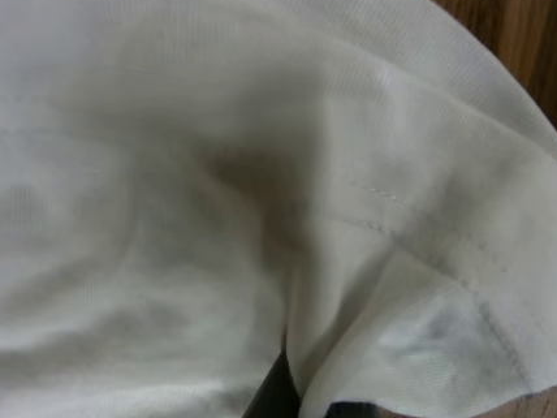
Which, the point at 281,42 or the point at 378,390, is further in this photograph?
the point at 378,390

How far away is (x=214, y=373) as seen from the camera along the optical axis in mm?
98

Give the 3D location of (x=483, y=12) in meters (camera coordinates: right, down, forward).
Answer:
(0.030, -0.029, 0.059)

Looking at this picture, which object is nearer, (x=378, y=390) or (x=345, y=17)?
(x=345, y=17)

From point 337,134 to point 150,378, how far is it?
0.234 ft

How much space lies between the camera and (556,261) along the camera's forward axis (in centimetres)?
7.4

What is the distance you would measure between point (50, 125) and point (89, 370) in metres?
0.06

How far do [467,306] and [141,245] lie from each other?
6.5 centimetres

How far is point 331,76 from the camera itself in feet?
0.21

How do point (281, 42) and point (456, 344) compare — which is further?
point (456, 344)

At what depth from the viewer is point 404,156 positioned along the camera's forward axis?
0.07m

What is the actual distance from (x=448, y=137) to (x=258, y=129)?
32 mm

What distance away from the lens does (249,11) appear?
63 mm

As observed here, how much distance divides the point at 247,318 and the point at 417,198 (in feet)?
0.14

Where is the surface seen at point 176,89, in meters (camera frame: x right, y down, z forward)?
(-0.016, -0.019, 0.069)

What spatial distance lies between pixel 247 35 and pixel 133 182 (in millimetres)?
33

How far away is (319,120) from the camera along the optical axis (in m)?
0.07

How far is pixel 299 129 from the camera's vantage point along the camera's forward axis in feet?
0.23

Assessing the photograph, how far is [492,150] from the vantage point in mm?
68

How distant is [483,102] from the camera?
65 mm

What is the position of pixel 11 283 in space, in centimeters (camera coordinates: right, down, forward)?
(-5.3, 1.5, 9.0)
